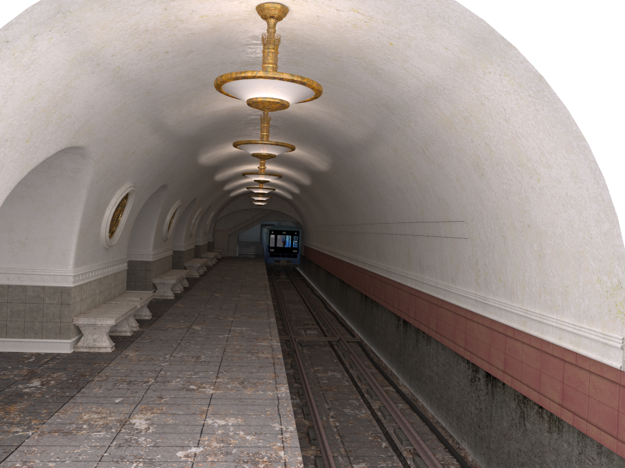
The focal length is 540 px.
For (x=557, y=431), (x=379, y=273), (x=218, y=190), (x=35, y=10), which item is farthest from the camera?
(x=218, y=190)

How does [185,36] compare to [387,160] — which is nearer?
[185,36]

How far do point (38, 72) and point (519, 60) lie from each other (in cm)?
388

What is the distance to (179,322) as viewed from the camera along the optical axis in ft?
35.5

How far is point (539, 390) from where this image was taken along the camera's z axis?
18.1 ft

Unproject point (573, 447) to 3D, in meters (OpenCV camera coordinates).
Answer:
(2.44, 2.00, 5.05)

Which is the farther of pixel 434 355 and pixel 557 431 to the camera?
pixel 434 355

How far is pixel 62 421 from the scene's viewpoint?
5.25 meters

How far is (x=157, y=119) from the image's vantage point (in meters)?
7.88

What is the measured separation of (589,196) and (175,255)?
17131mm

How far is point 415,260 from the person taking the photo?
32.3 feet

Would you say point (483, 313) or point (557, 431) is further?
point (483, 313)

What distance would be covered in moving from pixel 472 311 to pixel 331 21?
4.21 m

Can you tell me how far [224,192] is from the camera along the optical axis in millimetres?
24285

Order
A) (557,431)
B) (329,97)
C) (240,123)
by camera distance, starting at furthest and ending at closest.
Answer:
1. (240,123)
2. (329,97)
3. (557,431)

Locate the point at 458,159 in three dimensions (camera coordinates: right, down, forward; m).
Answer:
(1.75, -0.89, 6.48)

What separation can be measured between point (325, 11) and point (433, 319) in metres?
5.52

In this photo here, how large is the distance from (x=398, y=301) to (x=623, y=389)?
6.79m

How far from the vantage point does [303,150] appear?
13117 millimetres

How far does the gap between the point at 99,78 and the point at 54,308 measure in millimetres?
3989

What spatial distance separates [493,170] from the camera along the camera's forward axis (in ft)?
19.0

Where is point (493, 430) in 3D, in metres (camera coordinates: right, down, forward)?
(2.25, 2.44, 6.72)

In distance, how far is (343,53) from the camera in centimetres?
592
